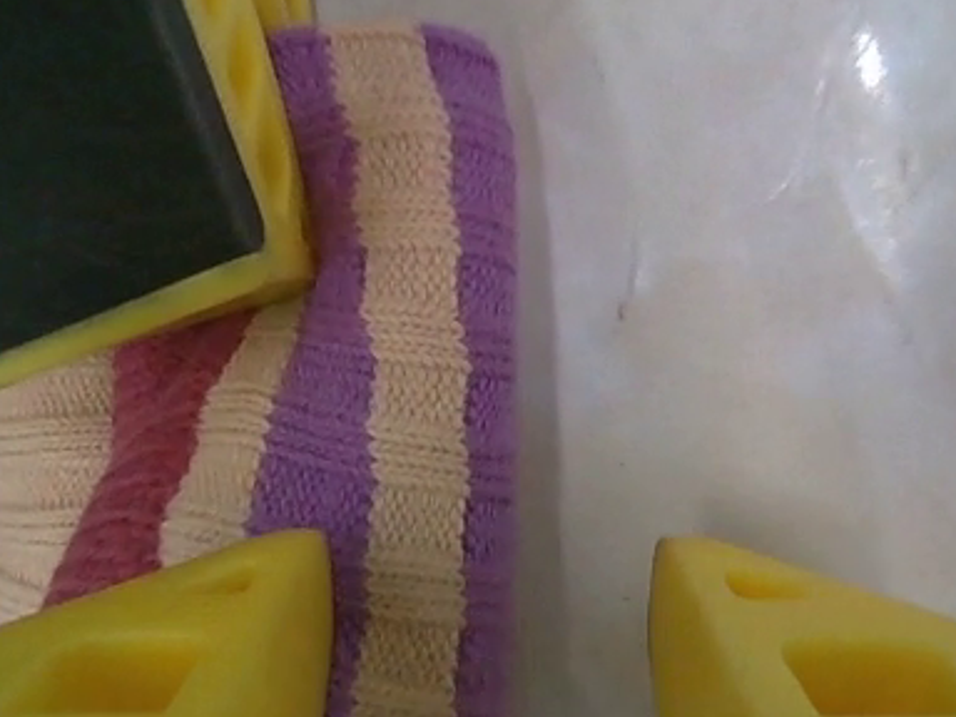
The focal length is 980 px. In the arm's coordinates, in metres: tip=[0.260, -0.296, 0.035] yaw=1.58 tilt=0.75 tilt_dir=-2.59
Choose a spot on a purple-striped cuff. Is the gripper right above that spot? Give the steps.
Purple-striped cuff: pixel (377, 369)
Where the gripper would land: (518, 574)
Offset right in the image ≈ -0.013 m
Offset up in the image ≈ 0.020 m
Image right, in the arm's axes = (cos(yaw), sin(yaw)) = (cos(1.58), sin(1.58)) = (-0.009, 1.000)
Image up, in the arm's axes = (-sin(yaw), cos(yaw)) = (-1.000, -0.009)
Move = offset right * image right + offset up * image up = -0.013 * (-0.009, 1.000) + 0.020 * (-1.000, -0.009) = (-0.020, -0.013) m
Goal = tip + move = (0.260, -0.296) + (-0.020, -0.013) = (0.240, -0.309) m
Distance to move = sqrt((-0.020)^2 + (-0.013)^2) = 0.024 m
Lined up (within 0.02 m)? 0.024 >= 0.02, so no
